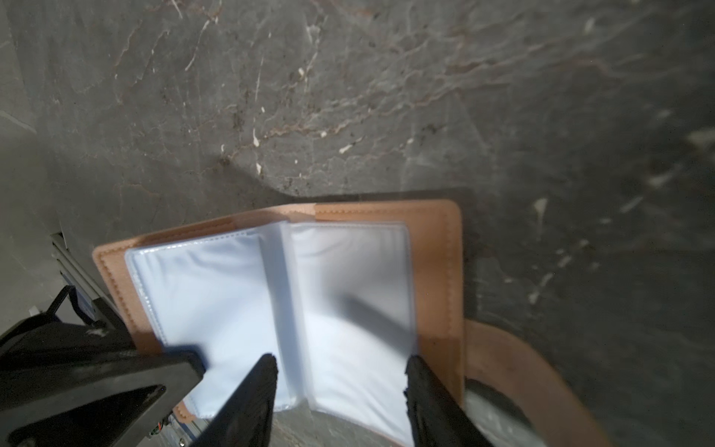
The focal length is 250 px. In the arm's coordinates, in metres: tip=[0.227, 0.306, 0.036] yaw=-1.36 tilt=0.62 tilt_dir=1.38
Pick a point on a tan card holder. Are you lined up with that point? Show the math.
Tan card holder: pixel (430, 218)
Spot straight below the gripper: (364, 335)
Gap right in the picture ≈ 0.024 m
Gap up in the picture ≈ 0.052 m
Picture right, in the arm's axes = (cos(yaw), sin(yaw)) = (cos(-1.36), sin(-1.36)) = (0.209, -0.978)
Picture up, in the arm's axes = (-sin(yaw), cos(yaw)) = (0.978, 0.209)
Move = gap right × picture right + gap up × picture up = 0.024 × (0.209, -0.978) + 0.052 × (0.978, 0.209) = (0.056, -0.013) m
Goal = tip + move = (0.227, 0.306) + (0.056, -0.013) = (0.283, 0.293) m
Distance to move = √(0.056² + (-0.013)²) = 0.057 m
Lined up (within 0.02 m)? 0.057 ≥ 0.02, so no
